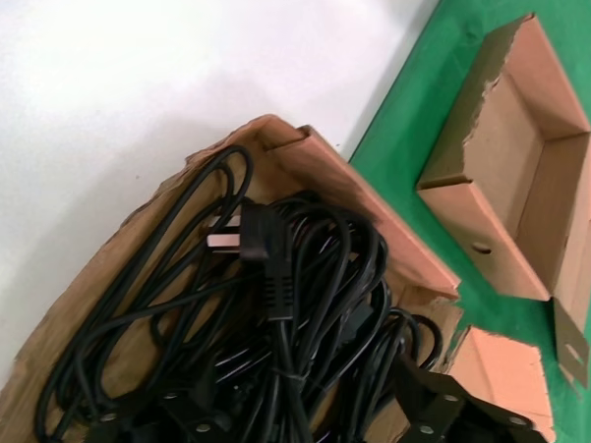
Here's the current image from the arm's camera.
From where the camera is, is pixel (524,156) the more distant one compared to pixel (69,29)? (yes/no) Yes
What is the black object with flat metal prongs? It is a power plug on the end of a cable.
Compare the depth of pixel (324,268) and pixel (197,163). Which is farther? Pixel (324,268)
Measure the point at (259,236) to pixel (544,218), straight line. Answer in m. 0.385m
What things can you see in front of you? I can see cardboard boxes, a bundle of black power cables with a plug, and a white surface next to a green one.
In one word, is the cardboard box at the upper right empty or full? Empty
